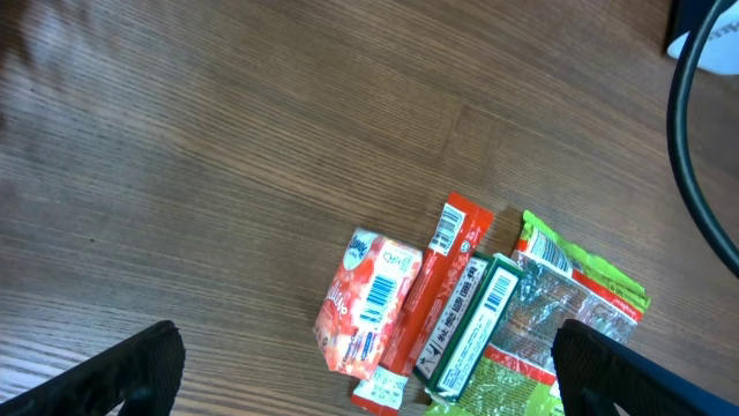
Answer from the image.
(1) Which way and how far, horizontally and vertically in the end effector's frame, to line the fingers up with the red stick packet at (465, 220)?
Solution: Right by 65 millimetres, then down by 46 millimetres.
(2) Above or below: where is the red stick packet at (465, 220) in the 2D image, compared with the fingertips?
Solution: Above.
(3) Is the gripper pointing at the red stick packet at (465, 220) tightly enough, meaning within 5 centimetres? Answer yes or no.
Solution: No
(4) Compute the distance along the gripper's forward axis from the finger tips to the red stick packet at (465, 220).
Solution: Approx. 153 millimetres.
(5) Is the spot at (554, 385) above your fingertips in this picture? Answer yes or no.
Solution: No.
